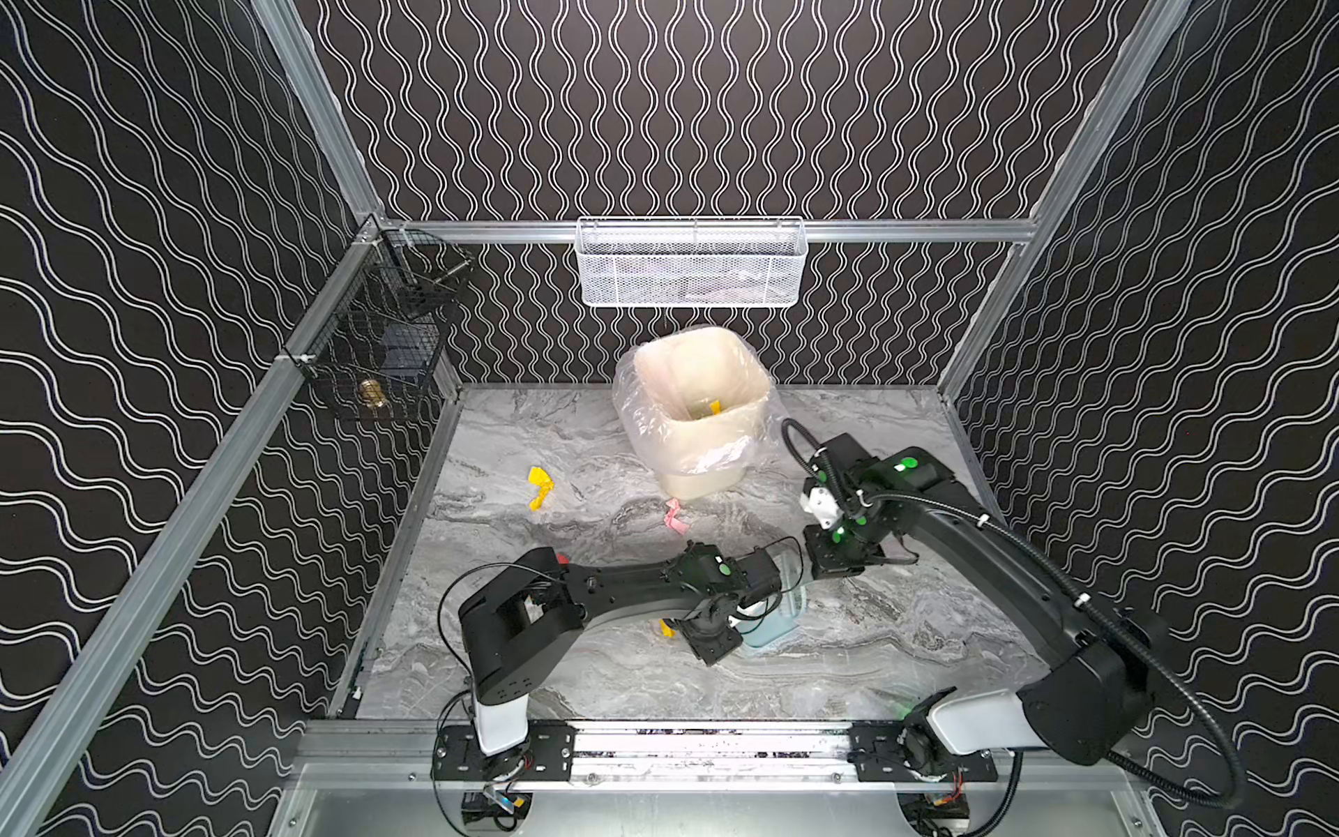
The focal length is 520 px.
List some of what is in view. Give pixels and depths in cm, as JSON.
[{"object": "pink paper scrap near bin", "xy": [674, 507], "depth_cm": 100.0}, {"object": "cream plastic waste bin", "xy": [705, 390], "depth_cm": 104.0}, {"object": "brass object in basket", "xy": [371, 392], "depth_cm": 83.4}, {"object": "clear plastic bin liner", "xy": [690, 402], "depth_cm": 105.9}, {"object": "yellow paper scrap", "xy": [536, 475], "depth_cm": 105.9}, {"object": "black wire side basket", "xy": [375, 353], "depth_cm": 94.7}]
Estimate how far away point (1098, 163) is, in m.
0.833
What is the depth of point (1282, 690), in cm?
55.5
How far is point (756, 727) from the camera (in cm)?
79.5
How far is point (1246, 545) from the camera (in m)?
0.588
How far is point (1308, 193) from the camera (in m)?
0.536
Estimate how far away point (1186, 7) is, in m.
0.688
